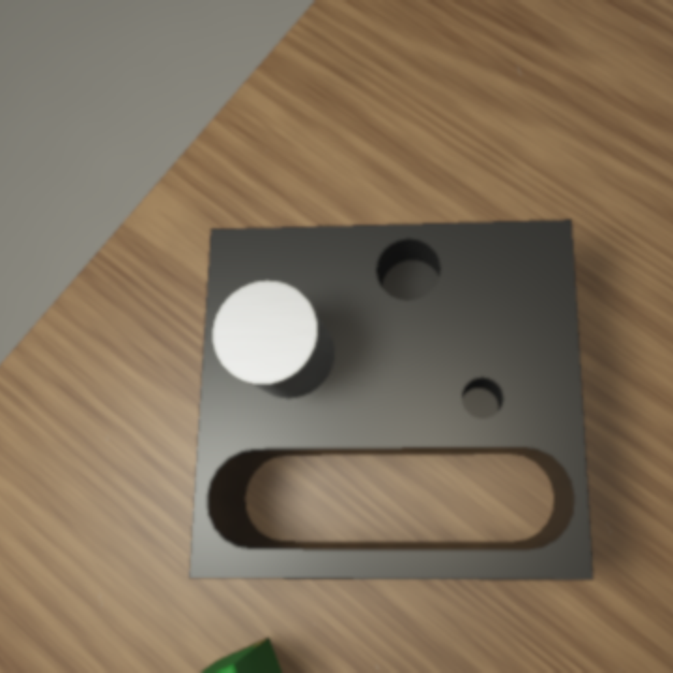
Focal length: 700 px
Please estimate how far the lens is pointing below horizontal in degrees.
74
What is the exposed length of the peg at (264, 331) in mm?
41
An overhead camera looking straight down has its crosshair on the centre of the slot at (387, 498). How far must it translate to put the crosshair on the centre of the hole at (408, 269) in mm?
90
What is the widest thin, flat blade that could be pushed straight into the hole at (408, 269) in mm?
26
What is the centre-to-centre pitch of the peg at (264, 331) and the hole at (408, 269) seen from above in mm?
58
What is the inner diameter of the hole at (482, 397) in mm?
16
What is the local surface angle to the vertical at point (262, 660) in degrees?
0
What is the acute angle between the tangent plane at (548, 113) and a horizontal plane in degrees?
0
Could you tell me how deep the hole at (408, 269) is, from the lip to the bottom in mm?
27
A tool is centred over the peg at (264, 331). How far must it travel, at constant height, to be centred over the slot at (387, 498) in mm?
68
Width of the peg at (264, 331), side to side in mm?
35
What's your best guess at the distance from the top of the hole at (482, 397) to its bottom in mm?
31
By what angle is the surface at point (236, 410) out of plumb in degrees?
90
